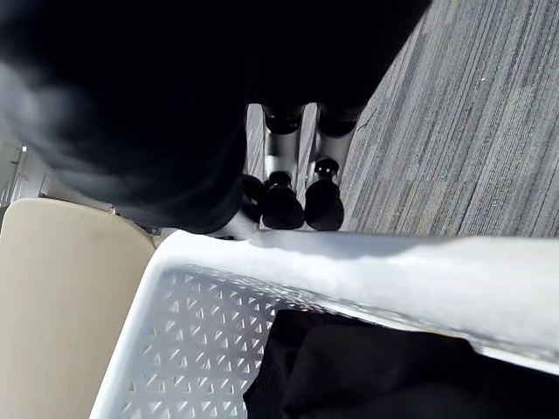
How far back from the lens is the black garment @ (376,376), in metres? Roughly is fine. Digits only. 0.14
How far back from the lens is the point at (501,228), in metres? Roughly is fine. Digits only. 0.49
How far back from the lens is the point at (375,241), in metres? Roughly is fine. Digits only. 0.09
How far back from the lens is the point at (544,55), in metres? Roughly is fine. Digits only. 0.47
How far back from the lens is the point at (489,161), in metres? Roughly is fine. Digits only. 0.53
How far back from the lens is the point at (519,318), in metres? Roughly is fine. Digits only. 0.06
